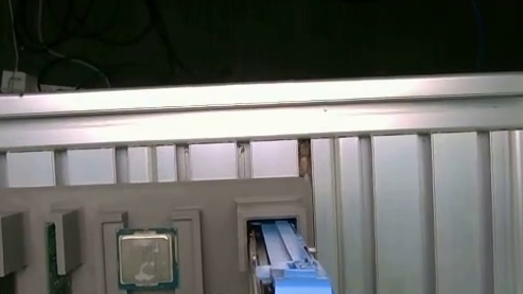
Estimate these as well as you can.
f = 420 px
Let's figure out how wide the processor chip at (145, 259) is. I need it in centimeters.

3.5cm

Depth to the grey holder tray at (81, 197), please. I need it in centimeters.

26.0cm

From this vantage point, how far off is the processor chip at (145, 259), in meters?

0.251m

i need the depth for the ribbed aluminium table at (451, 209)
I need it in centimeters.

27.4cm

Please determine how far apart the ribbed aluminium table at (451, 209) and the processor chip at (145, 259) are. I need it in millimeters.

197mm

